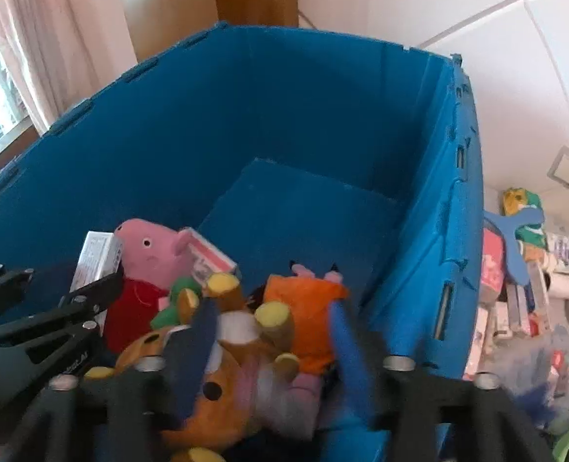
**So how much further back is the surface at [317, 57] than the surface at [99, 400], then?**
Approximately 37.1 centimeters

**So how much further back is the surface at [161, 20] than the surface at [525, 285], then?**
Approximately 11.2 centimeters

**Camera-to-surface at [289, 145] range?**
Approximately 59.2 centimeters

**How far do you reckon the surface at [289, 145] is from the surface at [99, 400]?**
Approximately 57.6 centimeters

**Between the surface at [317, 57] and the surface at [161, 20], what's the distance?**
Approximately 37.7 centimeters

